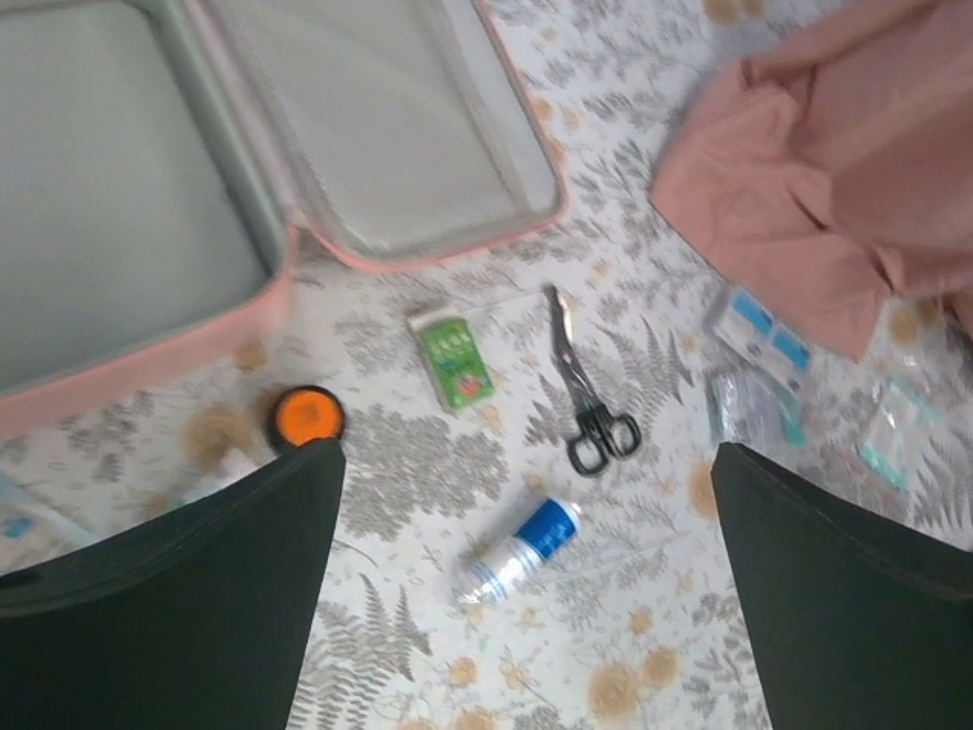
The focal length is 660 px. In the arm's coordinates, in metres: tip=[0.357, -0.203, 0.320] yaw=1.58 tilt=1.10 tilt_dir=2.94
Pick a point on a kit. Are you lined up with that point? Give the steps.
Kit: pixel (141, 138)
Where the gripper would land if it went straight down: (354, 479)
Gap right in the image ≈ -0.142 m
Gap up in the image ≈ 0.208 m
Image right, in the arm's axes = (cos(yaw), sin(yaw)) = (cos(1.58), sin(1.58)) = (-0.009, 1.000)
Image up, in the arm's axes = (-sin(yaw), cos(yaw)) = (-1.000, -0.009)
Move = gap right · image right + gap up · image up = -0.142 · (-0.009, 1.000) + 0.208 · (-1.000, -0.009) = (-0.207, -0.144) m
New position = tip + move = (0.357, -0.203) + (-0.207, -0.144) = (0.150, -0.347) m
Distance to move = √((-0.207)² + (-0.144)²) = 0.252 m
Lined up (within 0.02 m)? 0.252 ≥ 0.02, so no
